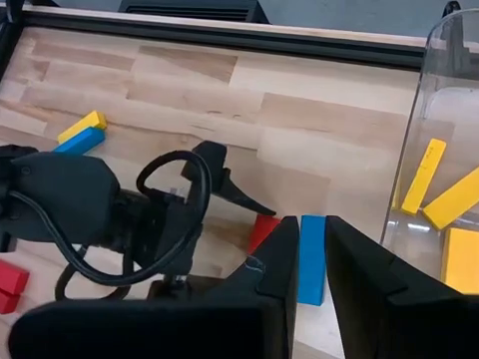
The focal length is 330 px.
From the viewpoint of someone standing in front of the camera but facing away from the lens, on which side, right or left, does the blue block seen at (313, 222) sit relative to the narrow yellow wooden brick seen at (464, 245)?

left

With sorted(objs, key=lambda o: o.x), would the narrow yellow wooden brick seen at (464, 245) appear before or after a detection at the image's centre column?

after

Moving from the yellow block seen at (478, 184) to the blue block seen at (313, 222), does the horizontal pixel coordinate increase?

no

